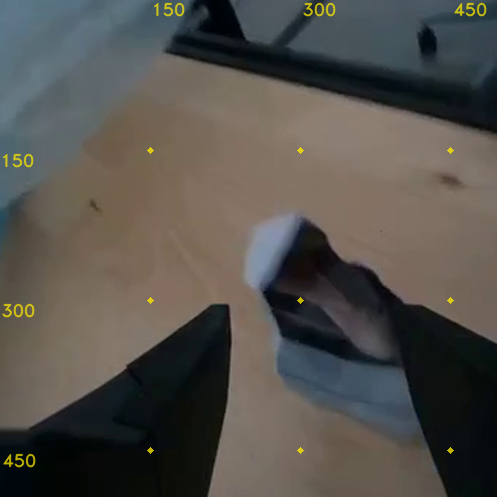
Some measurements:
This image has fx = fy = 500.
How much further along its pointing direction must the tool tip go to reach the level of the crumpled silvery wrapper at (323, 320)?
3.4 cm
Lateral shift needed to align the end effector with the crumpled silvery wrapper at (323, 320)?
0.4 cm to the right
